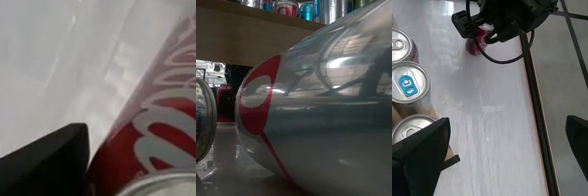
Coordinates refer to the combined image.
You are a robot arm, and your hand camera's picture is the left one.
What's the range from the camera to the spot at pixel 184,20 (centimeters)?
18.3 cm.
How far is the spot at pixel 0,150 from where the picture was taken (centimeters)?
25.6 cm.
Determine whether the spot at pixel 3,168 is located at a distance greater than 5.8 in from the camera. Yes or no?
No.
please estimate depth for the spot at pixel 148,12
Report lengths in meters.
0.194 m.
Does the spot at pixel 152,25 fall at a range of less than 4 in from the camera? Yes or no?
No.
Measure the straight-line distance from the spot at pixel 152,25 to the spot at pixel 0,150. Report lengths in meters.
0.116 m.
